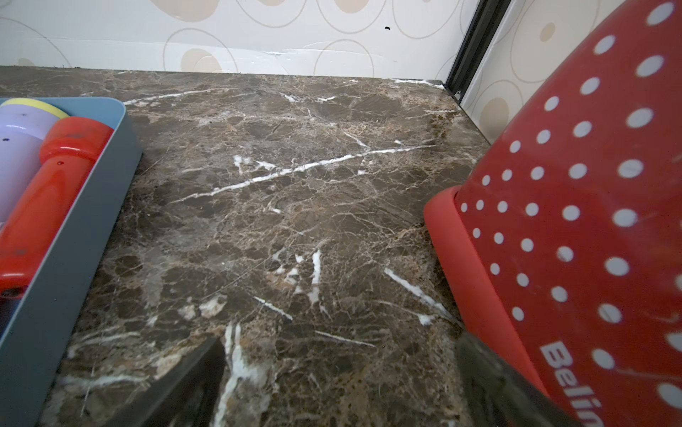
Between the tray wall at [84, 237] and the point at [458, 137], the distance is 36 centimeters.
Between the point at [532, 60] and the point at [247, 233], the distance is 41 centimeters.
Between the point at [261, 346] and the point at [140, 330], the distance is 7 centimeters.
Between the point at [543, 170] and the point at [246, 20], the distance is 40 centimeters.
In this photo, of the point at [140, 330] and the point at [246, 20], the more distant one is the point at [246, 20].
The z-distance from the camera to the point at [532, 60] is 32 centimeters.
